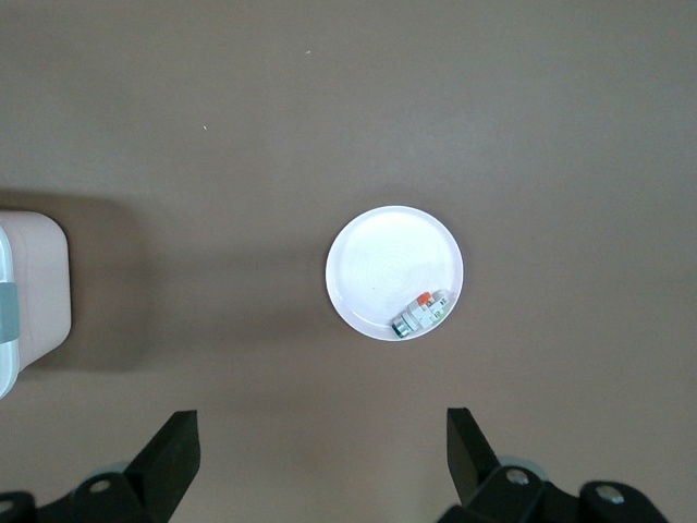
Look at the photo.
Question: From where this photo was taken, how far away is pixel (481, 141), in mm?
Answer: about 552 millimetres

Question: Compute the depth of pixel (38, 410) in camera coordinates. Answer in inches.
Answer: about 24.8 inches

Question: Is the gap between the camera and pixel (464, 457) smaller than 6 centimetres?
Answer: no

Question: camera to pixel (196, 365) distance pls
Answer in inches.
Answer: about 24.1 inches

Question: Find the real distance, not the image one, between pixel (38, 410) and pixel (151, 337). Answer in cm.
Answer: about 21.7 centimetres

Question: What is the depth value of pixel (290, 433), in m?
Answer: about 0.627 metres

